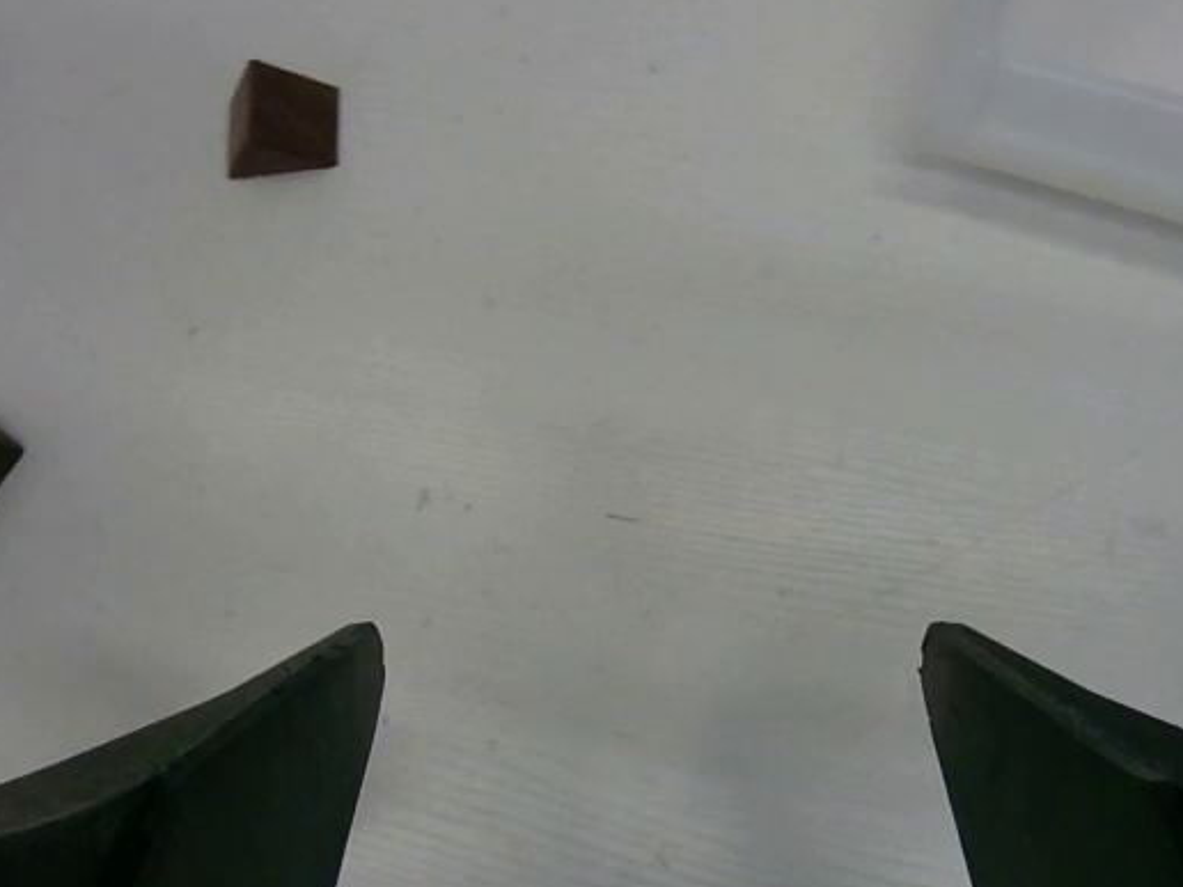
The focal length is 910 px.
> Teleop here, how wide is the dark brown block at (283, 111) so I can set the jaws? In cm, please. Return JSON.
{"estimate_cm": 3.5}
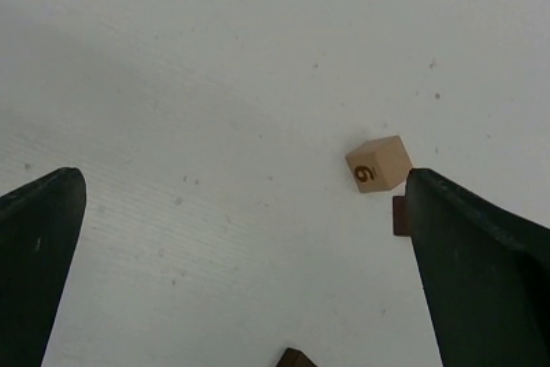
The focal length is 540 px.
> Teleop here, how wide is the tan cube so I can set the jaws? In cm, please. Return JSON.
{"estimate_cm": 4.1}
